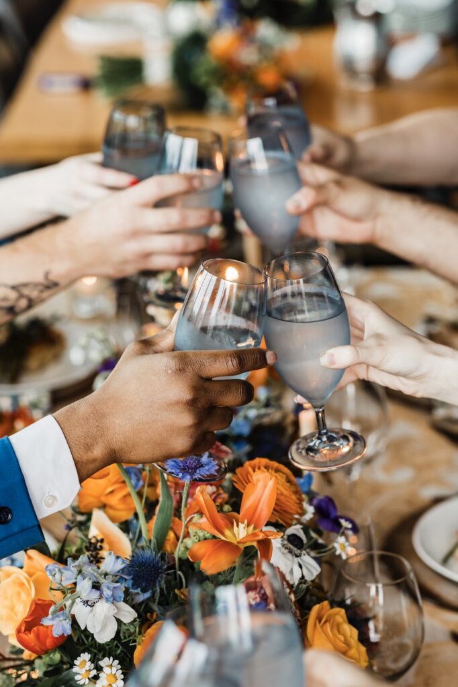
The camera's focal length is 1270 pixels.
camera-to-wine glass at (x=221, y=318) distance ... 95.8 cm
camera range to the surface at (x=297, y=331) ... 99.2 cm
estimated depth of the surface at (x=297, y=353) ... 100.4 cm
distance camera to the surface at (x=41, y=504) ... 96.8 cm
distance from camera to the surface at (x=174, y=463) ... 95.8 cm
